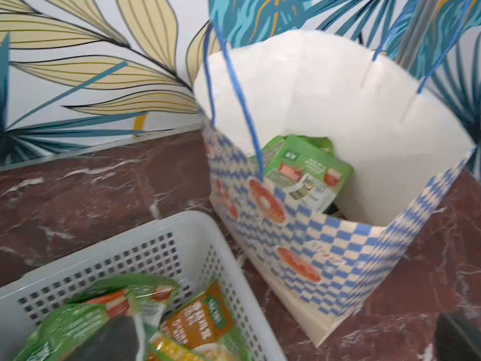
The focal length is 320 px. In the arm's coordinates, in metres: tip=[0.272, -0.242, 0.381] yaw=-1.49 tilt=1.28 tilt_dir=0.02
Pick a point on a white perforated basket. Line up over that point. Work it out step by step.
White perforated basket: pixel (177, 247)
Where the gripper would land: below the image
Gap right in the image ≈ -0.088 m
Gap up in the image ≈ 0.188 m
Image right, in the arm's axes = (cos(yaw), sin(yaw)) = (cos(-1.49), sin(-1.49)) = (0.081, -0.997)
Image up, in the arm's axes = (-sin(yaw), cos(yaw)) = (0.997, 0.081)
Move = gap right × image right + gap up × image up = -0.088 × (0.081, -0.997) + 0.188 × (0.997, 0.081) = (0.180, 0.103) m
New position = tip + move = (0.272, -0.242) + (0.180, 0.103) = (0.452, -0.139) m
Length of the move = √(0.180² + 0.103²) = 0.207 m
Lined up already (within 0.02 m)? 0.207 ≥ 0.02, so no
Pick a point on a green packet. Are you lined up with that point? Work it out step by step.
Green packet: pixel (302, 167)
Where the gripper would land: below the image
Gap right in the image ≈ 0.084 m
Gap up in the image ≈ 0.325 m
Image right, in the arm's axes = (cos(yaw), sin(yaw)) = (cos(-1.49), sin(-1.49)) = (0.081, -0.997)
Image up, in the arm's axes = (-sin(yaw), cos(yaw)) = (0.997, 0.081)
Move = gap right × image right + gap up × image up = 0.084 × (0.081, -0.997) + 0.325 × (0.997, 0.081) = (0.331, -0.057) m
New position = tip + move = (0.272, -0.242) + (0.331, -0.057) = (0.603, -0.299) m
Length of the move = √(0.331² + (-0.057)²) = 0.336 m
Lined up (within 0.02 m)? 0.336 ≥ 0.02, so no
